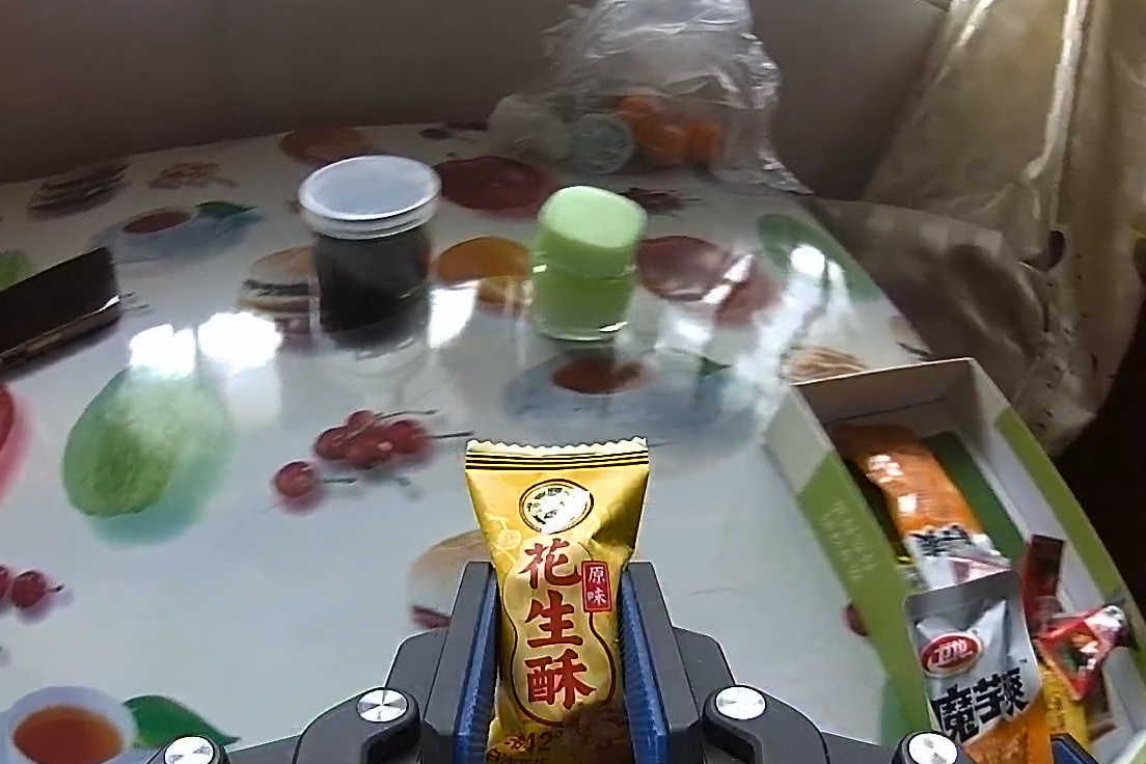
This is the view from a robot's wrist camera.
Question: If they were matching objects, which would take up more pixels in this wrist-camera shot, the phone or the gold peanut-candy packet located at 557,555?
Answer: The gold peanut-candy packet.

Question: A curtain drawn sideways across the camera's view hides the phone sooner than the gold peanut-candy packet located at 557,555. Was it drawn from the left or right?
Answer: Left.

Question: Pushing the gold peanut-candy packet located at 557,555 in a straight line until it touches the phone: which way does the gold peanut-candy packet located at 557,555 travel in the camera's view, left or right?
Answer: Left.

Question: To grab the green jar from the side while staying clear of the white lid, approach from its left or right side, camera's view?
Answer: Right.

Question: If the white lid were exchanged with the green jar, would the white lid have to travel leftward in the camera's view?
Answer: No.

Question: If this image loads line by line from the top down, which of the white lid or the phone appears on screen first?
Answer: The white lid.

